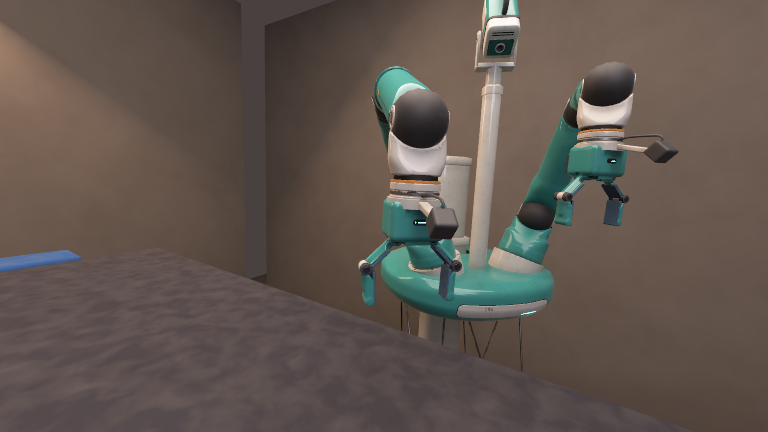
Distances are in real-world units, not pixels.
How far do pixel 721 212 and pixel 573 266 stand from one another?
23.63 inches

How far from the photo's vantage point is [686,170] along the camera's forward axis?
4.207ft

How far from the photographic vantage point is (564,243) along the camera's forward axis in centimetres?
154.4

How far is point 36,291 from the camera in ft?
2.469

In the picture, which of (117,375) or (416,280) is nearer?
(117,375)

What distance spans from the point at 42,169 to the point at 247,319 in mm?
1718

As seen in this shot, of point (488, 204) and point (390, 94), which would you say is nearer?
point (390, 94)

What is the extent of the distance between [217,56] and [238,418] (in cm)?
250.8

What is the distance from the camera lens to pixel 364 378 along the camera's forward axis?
480 millimetres

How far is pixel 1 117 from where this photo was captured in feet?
4.444

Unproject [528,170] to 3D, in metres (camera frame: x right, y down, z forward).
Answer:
(0.799, -0.252, 1.602)

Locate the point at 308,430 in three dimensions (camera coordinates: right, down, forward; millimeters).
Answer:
(-98, 280, 378)

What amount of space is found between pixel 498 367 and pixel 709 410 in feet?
5.282

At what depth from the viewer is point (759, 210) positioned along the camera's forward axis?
3.882 feet

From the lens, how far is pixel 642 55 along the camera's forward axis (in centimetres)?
132.3

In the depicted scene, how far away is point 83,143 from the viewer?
5.232ft

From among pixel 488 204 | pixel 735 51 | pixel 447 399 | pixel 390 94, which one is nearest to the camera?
pixel 390 94

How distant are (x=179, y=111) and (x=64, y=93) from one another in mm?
541

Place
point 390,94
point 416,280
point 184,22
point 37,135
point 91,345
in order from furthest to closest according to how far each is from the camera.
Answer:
point 184,22 > point 37,135 > point 416,280 > point 91,345 > point 390,94

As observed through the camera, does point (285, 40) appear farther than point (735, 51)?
Yes

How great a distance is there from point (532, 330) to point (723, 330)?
762 millimetres

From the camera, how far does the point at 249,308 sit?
27.96 inches

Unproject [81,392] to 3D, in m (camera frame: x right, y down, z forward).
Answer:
(-0.443, 0.259, 0.424)
